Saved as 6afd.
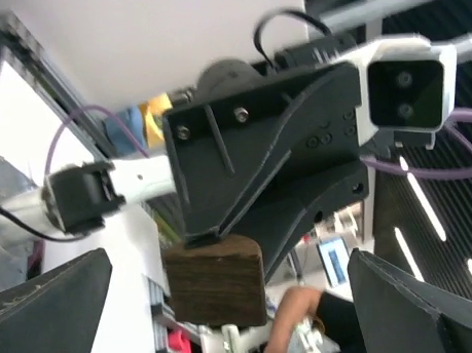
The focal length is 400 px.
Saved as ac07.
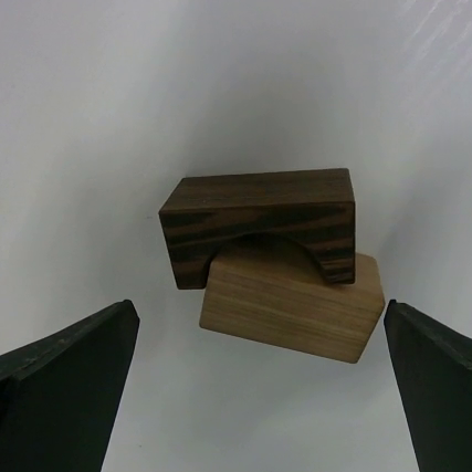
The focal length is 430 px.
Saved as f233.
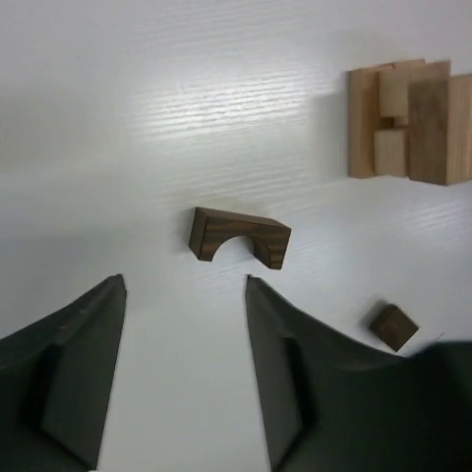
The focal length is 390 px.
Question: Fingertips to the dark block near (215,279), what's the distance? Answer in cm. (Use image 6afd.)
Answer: about 1.0 cm

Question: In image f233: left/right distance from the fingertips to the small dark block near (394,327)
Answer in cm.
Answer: 16.6 cm to the right

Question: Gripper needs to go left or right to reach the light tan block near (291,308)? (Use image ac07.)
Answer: right

